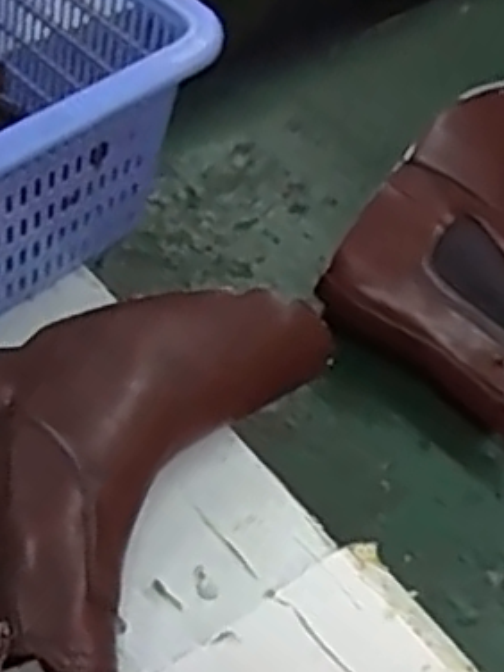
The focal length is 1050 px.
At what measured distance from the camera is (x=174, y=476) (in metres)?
0.547

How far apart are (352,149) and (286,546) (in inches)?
13.82

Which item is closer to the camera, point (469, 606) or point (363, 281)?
point (469, 606)

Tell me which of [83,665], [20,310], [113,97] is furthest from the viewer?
[20,310]

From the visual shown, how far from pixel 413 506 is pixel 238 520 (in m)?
0.116

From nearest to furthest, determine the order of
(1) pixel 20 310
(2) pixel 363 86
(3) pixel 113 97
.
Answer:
(3) pixel 113 97 < (1) pixel 20 310 < (2) pixel 363 86

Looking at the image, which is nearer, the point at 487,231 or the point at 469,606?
the point at 469,606

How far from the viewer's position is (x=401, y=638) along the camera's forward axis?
1.643 ft

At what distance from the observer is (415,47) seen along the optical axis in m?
0.854

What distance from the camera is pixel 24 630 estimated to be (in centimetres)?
45.5

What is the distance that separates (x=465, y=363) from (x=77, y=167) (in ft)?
0.822

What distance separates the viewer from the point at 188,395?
527 mm

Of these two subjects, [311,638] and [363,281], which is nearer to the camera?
[311,638]

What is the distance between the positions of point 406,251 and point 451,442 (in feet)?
0.385

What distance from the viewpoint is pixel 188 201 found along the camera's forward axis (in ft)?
2.430

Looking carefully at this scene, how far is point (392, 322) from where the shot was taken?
0.635 metres

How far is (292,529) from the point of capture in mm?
534

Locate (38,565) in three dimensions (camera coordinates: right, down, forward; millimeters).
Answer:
(-98, 105, 470)

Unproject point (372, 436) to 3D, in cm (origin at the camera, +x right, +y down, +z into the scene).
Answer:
(7.2, 6.1, 62.8)

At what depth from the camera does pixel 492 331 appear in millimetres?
622

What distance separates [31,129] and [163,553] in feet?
0.704

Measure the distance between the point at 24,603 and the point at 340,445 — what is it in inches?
8.98

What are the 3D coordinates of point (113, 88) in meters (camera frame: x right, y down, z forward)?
(-0.067, -0.119, 0.512)
